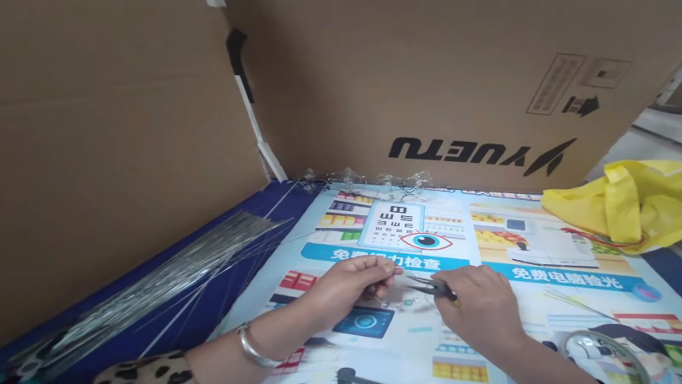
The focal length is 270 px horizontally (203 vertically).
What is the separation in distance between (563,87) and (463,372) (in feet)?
1.818

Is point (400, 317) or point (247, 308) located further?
point (247, 308)

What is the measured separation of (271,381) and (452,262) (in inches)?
10.91

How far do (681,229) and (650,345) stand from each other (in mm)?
256

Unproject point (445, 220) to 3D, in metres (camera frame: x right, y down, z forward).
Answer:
(0.193, 0.068, 0.462)

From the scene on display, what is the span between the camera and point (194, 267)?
38.6cm

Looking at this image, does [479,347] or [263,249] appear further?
[263,249]

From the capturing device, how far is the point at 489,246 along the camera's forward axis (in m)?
0.388

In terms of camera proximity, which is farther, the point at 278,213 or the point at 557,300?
the point at 278,213

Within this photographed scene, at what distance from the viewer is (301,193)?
1.911 feet

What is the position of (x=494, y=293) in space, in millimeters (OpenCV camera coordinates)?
(144, 128, 214)

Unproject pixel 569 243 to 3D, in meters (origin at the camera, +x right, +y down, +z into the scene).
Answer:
(0.397, 0.115, 0.378)

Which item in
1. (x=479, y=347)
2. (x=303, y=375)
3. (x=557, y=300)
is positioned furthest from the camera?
(x=557, y=300)

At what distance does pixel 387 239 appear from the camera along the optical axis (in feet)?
1.372

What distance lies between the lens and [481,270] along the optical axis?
252mm

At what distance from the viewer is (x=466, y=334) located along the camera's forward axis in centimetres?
20.9

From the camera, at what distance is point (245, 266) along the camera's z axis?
385 millimetres

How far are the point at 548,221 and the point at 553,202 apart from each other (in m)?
0.057

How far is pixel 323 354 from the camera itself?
10.03 inches

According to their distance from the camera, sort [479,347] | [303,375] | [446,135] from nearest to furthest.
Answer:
[479,347] → [303,375] → [446,135]

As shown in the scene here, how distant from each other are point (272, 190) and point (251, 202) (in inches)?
2.32

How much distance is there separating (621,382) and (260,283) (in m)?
0.429

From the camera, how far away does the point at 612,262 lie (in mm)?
331
